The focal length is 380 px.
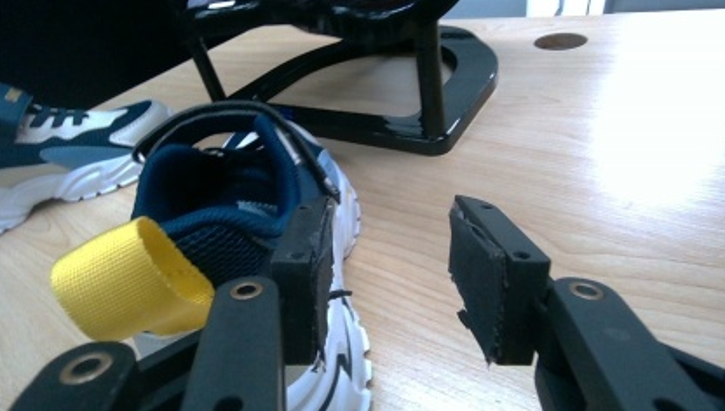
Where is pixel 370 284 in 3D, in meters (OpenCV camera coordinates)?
(0.004, 0.042, 0.200)

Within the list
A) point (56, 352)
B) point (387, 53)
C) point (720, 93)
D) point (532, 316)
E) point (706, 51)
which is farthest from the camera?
point (387, 53)

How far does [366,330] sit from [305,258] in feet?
0.394

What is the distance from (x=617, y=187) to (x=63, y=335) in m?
0.330

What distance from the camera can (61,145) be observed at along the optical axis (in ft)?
0.996

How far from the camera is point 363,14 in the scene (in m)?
0.224

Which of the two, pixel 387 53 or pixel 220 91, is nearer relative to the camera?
pixel 220 91

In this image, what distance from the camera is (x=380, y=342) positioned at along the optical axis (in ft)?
0.572

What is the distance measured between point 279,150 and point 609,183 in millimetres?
192

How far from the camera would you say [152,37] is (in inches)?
35.87

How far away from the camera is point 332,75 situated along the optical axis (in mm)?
439

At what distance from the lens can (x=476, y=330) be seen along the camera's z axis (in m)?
0.085

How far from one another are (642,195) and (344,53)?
36.1cm

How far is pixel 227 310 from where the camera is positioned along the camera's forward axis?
0.062m

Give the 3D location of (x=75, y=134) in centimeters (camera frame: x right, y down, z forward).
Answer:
(-23.8, -5.9, 30.9)

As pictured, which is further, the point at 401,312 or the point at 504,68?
the point at 504,68

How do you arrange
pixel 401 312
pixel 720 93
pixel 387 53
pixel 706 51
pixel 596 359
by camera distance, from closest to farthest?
1. pixel 596 359
2. pixel 401 312
3. pixel 720 93
4. pixel 706 51
5. pixel 387 53

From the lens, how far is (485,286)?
0.079m

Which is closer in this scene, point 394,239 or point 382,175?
point 394,239

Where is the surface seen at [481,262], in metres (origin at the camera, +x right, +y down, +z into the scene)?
(0.025, 0.012, 0.080)

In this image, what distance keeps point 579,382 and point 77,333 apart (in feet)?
0.831

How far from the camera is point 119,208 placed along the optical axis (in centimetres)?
30.8

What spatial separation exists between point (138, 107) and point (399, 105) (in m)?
0.241
